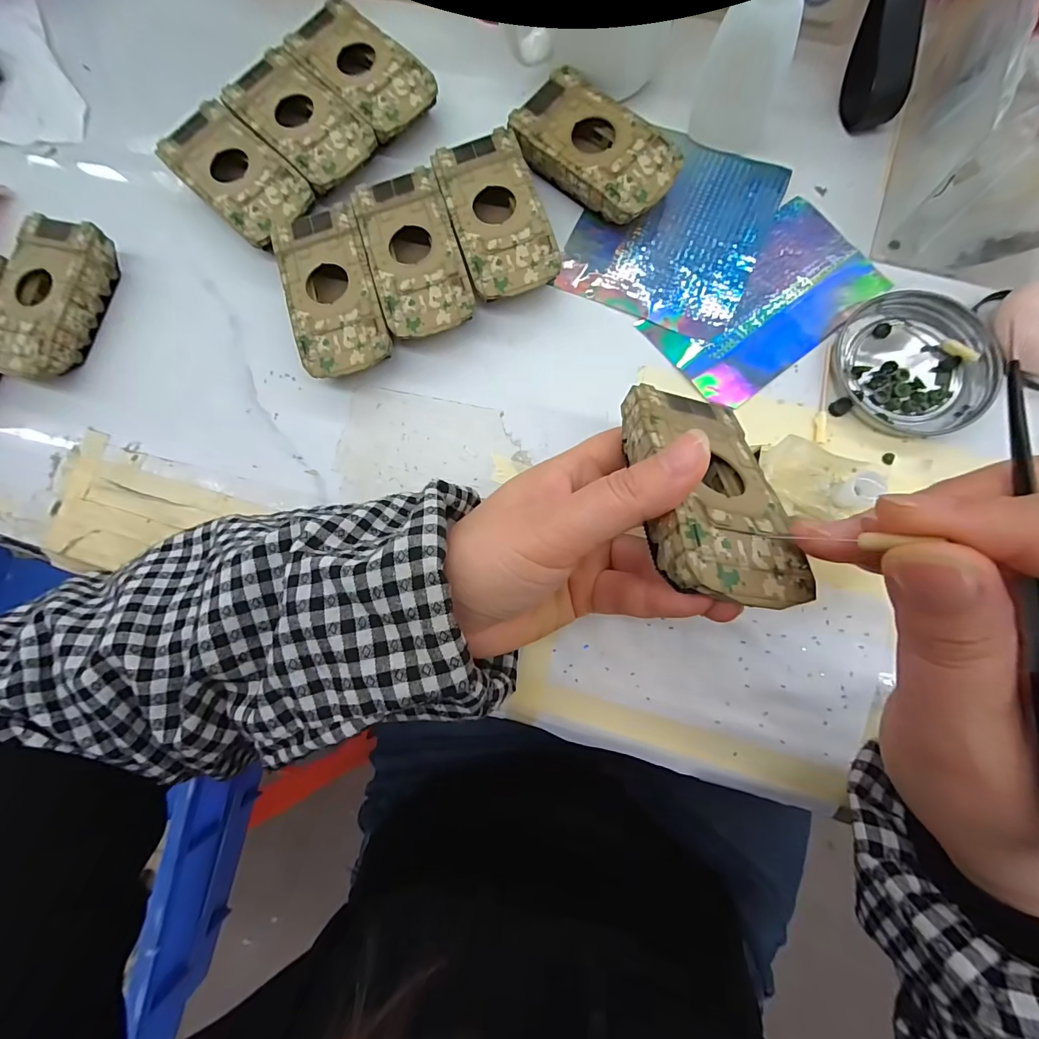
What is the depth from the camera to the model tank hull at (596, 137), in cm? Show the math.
Edges: (526, 101), (663, 197)
True span across the view ~ 9.8 cm
Span in pixels = sqrt((663 - 526)**2 + (197 - 101)**2) = 167 px
Focal length ~ 440 px
Distance = focal length * true span / span in pixels = 440 * 9.8 / 167 = 25.8 cm
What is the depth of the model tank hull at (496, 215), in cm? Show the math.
Edges: (471, 141), (525, 293)
True span across the view ~ 9.4 cm
Span in pixels = sqrt((525 - 471)**2 + (293 - 141)**2) = 161 px
Distance = focal length * true span / span in pixels = 440 * 9.4 / 161 = 25.7 cm
